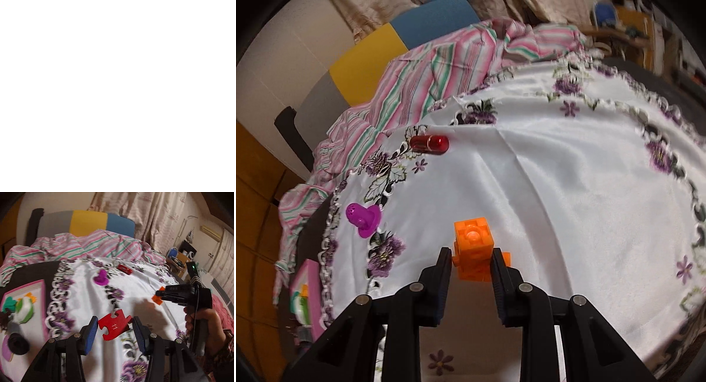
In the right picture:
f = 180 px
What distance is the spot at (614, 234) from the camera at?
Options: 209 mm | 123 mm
123 mm
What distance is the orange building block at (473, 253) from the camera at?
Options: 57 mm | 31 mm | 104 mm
104 mm
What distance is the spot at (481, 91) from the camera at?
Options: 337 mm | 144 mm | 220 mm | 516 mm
337 mm
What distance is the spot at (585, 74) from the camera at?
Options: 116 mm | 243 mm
243 mm
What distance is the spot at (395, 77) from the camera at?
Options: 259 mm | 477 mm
477 mm
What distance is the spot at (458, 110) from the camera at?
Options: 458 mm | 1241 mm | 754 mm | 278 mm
278 mm
